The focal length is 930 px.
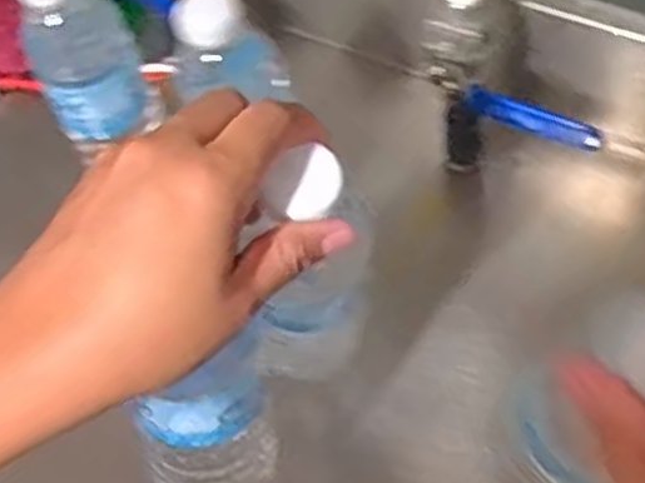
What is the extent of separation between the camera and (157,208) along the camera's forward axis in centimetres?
30.6

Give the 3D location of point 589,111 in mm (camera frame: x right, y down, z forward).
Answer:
(209, -100, 710)

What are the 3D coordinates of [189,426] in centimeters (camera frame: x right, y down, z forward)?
(-5.4, 7.6, 38.6)

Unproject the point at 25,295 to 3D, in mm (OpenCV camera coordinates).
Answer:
(-96, 18, 312)

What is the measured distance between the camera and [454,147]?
0.661 metres

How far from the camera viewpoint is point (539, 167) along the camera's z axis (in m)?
0.636

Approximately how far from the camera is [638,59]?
677 mm

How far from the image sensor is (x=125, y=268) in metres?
0.306

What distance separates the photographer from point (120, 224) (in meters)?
0.308

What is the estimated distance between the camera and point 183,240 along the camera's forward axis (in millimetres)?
304

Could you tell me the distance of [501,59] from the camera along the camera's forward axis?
26.31 inches

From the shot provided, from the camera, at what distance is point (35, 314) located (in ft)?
1.021
